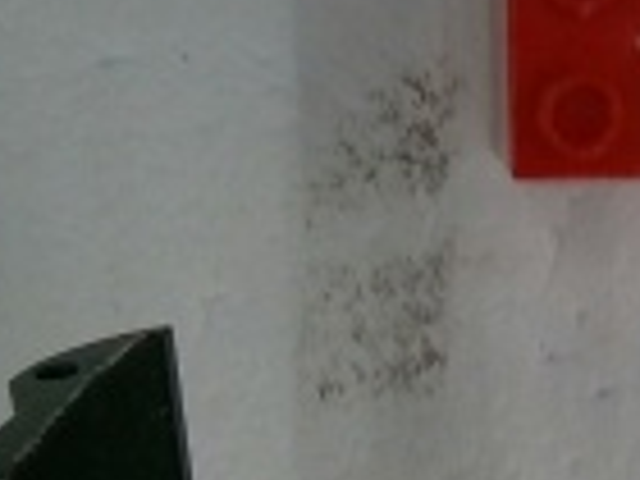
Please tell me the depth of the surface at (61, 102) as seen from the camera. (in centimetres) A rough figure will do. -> 16 centimetres.
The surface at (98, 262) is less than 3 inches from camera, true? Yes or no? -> No.
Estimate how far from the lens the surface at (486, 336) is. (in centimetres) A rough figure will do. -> 16 centimetres.
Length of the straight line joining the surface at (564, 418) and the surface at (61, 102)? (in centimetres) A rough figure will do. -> 9 centimetres.
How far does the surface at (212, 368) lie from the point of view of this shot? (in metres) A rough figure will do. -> 0.16 metres.
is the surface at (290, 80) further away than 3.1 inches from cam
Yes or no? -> Yes.
